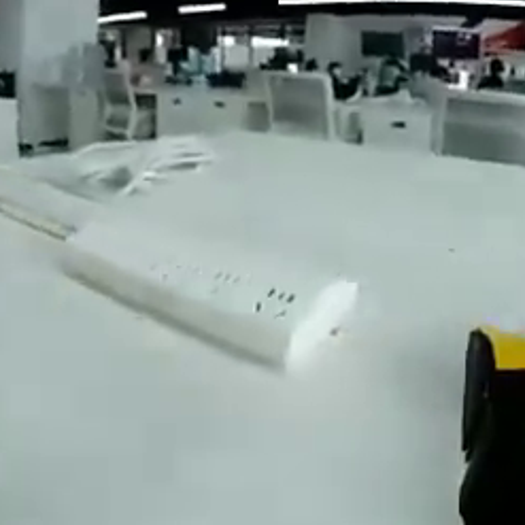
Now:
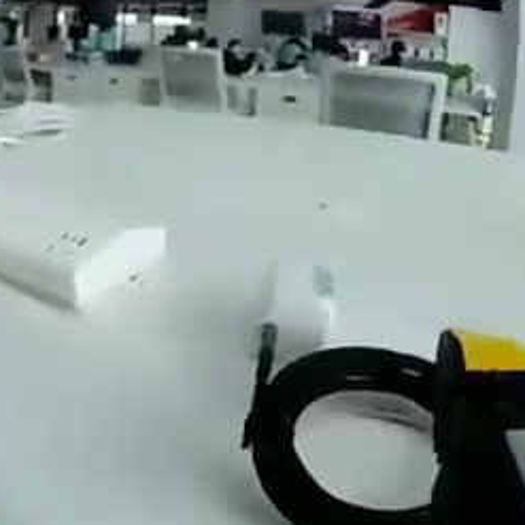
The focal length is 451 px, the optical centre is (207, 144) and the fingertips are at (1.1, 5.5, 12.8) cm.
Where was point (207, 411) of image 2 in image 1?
[428, 464]
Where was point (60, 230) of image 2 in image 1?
[264, 286]
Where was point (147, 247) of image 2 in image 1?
[345, 300]
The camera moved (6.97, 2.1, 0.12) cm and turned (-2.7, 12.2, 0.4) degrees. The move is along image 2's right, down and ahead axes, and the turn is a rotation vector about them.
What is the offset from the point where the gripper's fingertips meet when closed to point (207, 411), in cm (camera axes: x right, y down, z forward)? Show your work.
Same point in image 1: (428, 464)
Lens distortion: too large to triangulate
Estimated depth ≈ 17.0 cm
Right of the camera ≈ 0.0 cm
Down from the camera ≈ 11.5 cm
From the fingertips = (right, down, depth) - fingertips = (0.0, 11.5, 17.0) - (1.1, 5.5, 12.8) = (-1.1, 6.0, 4.2) cm
Would closing now pinch that exact spot? no
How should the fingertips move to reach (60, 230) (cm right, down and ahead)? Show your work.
Same point in image 1: (264, 286)
Lens distortion: too large to triangulate
Estimated depth ≈ 27.0 cm
Right of the camera ≈ -9.3 cm
Down from the camera ≈ 5.4 cm
From the fingertips = (right, down, depth) - fingertips = (-9.3, 5.4, 27.0) - (1.1, 5.5, 12.8) = (-10.4, -0.1, 14.2) cm
Would closing now pinch that exact spot? no
